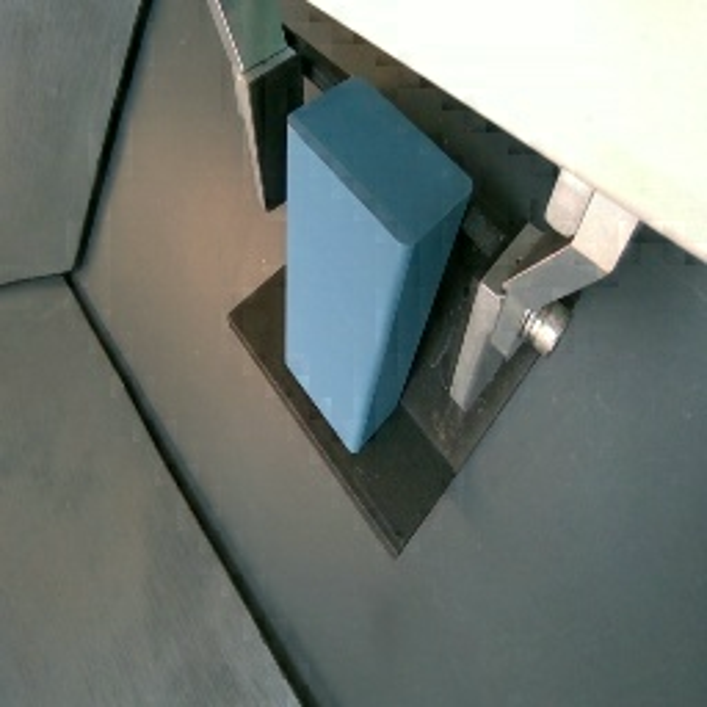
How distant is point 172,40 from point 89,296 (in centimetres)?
16.8

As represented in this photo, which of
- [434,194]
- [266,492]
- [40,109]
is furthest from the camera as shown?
[40,109]

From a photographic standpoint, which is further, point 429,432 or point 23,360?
point 23,360

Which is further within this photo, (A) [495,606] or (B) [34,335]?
(B) [34,335]

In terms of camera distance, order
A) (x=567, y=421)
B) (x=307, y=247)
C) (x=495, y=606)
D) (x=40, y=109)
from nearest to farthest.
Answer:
(x=307, y=247) → (x=567, y=421) → (x=495, y=606) → (x=40, y=109)

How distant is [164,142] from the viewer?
28.5 cm

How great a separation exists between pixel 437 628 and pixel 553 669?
5.3cm

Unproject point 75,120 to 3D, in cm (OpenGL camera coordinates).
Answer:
(-18.9, 12.3, -29.9)

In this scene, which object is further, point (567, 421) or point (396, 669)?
point (396, 669)

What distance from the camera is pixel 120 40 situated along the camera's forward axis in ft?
0.922

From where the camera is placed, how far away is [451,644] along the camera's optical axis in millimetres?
211

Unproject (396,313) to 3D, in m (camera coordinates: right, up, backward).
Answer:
(0.015, 0.009, -0.129)

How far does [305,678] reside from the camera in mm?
264

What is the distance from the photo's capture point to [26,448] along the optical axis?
0.304 meters

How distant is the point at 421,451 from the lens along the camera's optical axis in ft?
0.652

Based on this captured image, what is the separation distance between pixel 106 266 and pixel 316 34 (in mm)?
216

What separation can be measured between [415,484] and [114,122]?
28.7cm

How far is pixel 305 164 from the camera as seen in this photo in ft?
0.418

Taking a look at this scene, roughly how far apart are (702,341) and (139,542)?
310 millimetres

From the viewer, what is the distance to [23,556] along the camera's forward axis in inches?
10.99

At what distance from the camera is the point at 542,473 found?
18.3cm

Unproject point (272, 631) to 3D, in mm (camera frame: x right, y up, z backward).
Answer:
(-47, -133, -274)

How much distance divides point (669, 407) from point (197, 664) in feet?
0.869
